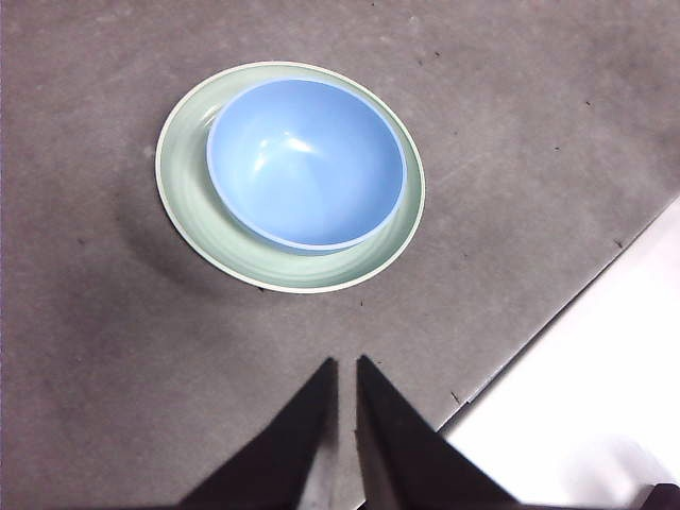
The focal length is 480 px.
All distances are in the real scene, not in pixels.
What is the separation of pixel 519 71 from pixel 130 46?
1.203 feet

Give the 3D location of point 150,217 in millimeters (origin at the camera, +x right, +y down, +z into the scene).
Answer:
(-141, -27, 347)

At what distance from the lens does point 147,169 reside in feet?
1.185

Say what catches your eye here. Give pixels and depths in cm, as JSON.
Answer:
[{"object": "plate", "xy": [202, 218], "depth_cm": 34.8}, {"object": "bowl", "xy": [305, 162], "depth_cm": 38.8}]

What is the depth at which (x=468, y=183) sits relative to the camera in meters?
0.422

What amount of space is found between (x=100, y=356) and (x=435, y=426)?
223 millimetres

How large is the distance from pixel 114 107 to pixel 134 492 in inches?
10.81

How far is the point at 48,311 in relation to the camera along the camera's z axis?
1.004 ft

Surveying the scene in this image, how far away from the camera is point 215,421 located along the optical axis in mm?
303

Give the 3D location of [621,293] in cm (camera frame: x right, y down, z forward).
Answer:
(23.2, 3.3, 41.3)

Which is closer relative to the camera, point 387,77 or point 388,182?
point 388,182

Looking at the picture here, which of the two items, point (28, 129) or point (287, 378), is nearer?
point (287, 378)

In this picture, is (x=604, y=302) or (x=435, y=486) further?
(x=604, y=302)

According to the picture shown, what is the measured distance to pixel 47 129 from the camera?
13.97 inches

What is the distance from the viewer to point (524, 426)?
346 mm

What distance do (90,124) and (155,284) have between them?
138 millimetres

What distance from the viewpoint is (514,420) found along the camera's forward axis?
1.136 ft

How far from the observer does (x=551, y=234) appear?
42.2 cm
